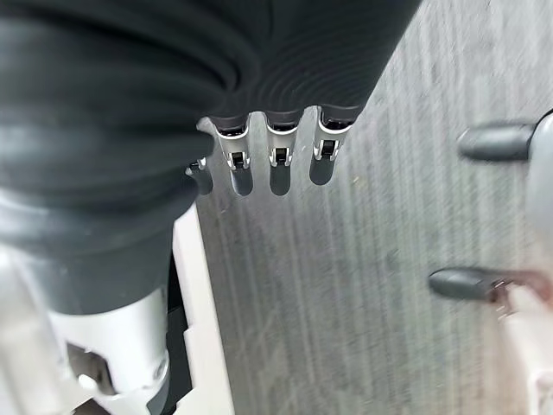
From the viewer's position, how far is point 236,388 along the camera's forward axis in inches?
40.52

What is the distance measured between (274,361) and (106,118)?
0.983m

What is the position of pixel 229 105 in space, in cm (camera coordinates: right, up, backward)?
(-1.0, 3.6, -8.5)

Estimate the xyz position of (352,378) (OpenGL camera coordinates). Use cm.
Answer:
(24.7, -43.0, -74.7)

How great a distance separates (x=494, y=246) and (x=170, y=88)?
667 millimetres

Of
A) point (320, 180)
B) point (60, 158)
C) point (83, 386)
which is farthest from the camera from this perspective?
point (320, 180)

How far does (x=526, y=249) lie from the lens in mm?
497

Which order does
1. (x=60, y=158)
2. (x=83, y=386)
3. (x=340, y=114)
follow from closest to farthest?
(x=60, y=158) → (x=83, y=386) → (x=340, y=114)

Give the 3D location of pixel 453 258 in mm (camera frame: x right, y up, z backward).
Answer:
(394, -79, -564)

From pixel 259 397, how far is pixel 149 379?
107.3 centimetres

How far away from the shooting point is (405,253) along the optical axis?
2.004 ft

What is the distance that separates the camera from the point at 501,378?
55.4 cm

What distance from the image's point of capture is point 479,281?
54.5 cm

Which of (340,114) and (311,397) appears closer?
(340,114)

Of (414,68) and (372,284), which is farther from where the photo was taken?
(372,284)

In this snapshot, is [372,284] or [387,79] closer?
[387,79]

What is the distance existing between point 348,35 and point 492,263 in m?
0.646

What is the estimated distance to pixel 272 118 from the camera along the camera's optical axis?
13.6cm

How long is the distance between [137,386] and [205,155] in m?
0.059

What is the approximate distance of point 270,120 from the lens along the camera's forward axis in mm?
139

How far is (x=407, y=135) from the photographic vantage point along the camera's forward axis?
1.861 ft

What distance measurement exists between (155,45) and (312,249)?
2.361 feet

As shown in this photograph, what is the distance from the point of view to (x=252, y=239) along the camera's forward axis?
0.848m
